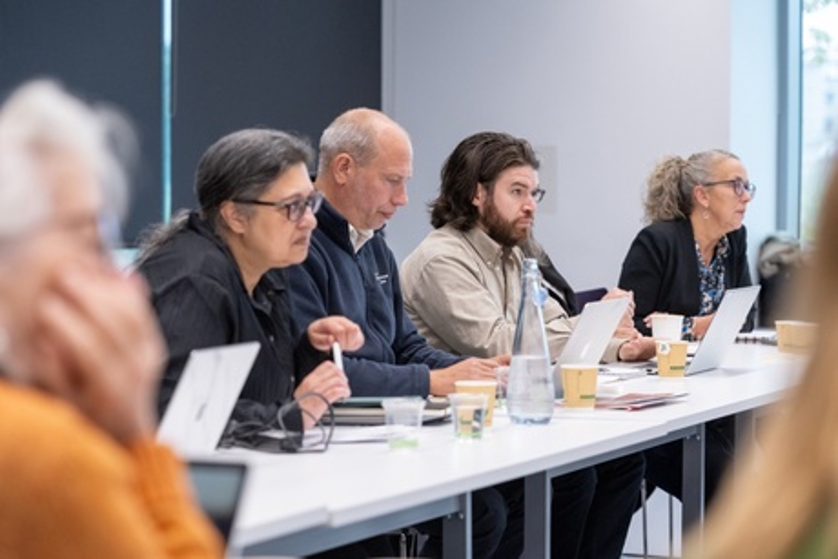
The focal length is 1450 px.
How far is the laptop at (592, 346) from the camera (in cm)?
381.2
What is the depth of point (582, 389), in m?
3.502
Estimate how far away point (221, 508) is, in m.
1.788
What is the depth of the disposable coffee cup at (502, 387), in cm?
350.0
